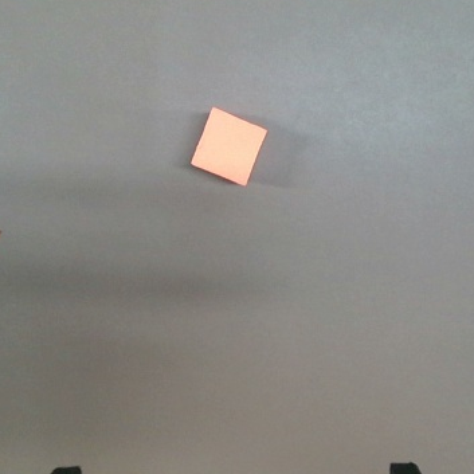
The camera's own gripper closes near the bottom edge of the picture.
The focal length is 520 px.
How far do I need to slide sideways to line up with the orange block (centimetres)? 2.9 centimeters to the left
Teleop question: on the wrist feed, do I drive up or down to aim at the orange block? Up
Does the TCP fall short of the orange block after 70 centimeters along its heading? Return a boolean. False
